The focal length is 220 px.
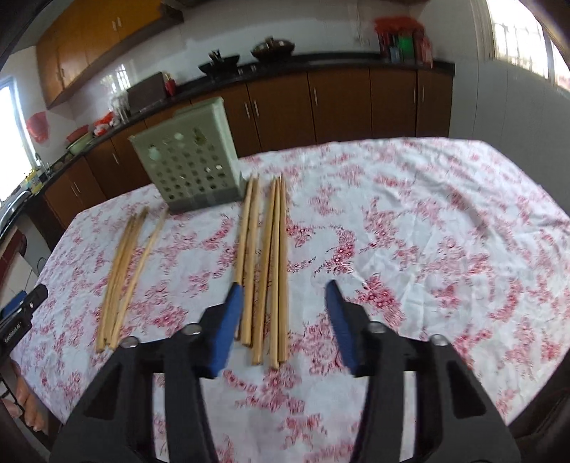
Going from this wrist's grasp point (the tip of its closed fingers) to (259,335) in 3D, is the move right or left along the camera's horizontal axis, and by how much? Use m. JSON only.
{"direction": "left", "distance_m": 0.020}

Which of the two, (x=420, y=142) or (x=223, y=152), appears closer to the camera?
(x=223, y=152)

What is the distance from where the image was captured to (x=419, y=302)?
15.1 centimetres

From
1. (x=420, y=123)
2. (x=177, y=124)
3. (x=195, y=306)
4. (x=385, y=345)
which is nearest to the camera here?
(x=385, y=345)

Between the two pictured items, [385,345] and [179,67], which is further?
[179,67]

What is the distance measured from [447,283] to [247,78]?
1335 mm

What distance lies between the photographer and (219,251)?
0.763 feet

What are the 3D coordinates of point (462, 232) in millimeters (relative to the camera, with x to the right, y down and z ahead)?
(200, 1, 189)

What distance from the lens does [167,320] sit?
176 mm

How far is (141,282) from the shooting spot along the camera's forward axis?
8.50 inches

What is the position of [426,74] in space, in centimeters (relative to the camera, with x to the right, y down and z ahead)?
(95.8, -105.8, 96.5)

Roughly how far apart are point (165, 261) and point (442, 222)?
330 mm

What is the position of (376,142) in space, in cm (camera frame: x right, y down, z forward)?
(18.0, -17.3, 38.0)

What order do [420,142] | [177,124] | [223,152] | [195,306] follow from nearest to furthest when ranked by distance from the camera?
1. [195,306]
2. [177,124]
3. [223,152]
4. [420,142]

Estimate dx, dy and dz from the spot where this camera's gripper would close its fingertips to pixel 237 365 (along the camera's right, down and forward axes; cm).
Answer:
(-3.7, 6.6, 1.3)

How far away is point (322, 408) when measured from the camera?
111 millimetres

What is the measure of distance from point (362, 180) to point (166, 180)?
275 millimetres

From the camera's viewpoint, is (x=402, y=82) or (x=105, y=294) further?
(x=402, y=82)

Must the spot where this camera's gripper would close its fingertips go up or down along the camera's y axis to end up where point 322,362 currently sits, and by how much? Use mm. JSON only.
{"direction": "down", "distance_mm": 58}

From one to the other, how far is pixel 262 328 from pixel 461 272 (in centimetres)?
18.9

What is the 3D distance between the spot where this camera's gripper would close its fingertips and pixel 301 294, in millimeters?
57

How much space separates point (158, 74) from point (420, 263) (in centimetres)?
209.3

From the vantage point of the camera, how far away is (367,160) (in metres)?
0.331

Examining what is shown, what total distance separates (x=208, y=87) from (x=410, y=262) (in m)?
1.367

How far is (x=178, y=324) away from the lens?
0.173 m

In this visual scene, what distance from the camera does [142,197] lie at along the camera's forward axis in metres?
0.376

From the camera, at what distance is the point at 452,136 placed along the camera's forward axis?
1229 millimetres
